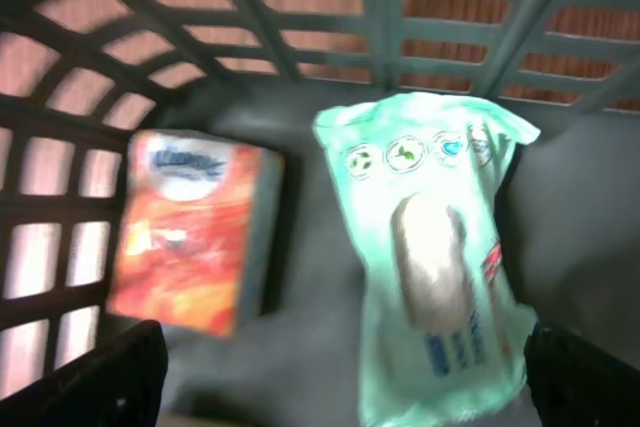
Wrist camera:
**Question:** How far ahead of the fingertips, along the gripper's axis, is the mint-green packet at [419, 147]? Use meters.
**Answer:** The forward offset of the mint-green packet at [419, 147] from the gripper's fingertips along the tool axis is 0.063m.

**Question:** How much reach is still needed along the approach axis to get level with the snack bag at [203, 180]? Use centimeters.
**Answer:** To be level with the snack bag at [203, 180], the gripper must still advance 6.9cm.

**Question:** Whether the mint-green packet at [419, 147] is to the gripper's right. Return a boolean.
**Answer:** True

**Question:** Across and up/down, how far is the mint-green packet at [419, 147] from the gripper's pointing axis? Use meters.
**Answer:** To line the gripper up with the mint-green packet at [419, 147] in its own frame, it should move 0.027m to the right and 0.027m up.

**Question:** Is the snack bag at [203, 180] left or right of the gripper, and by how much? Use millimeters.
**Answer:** The sideways correction needed to align the end effector with the snack bag at [203, 180] is 51mm to the left.

